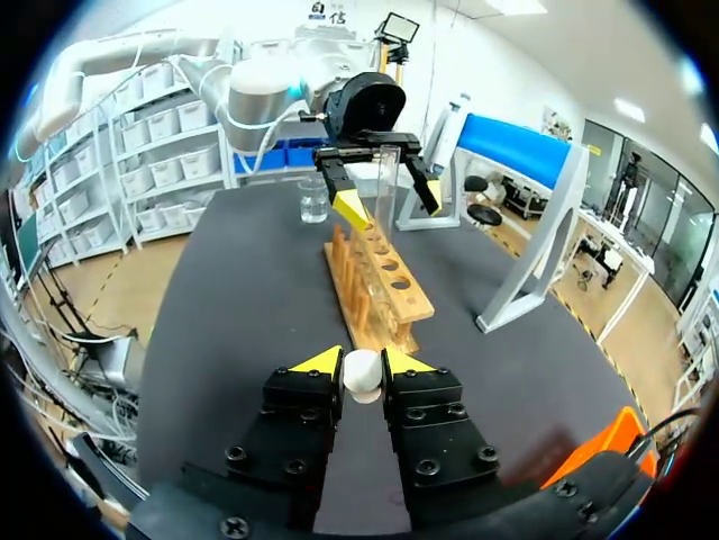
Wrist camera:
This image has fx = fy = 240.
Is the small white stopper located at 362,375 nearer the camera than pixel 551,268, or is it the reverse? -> the small white stopper located at 362,375
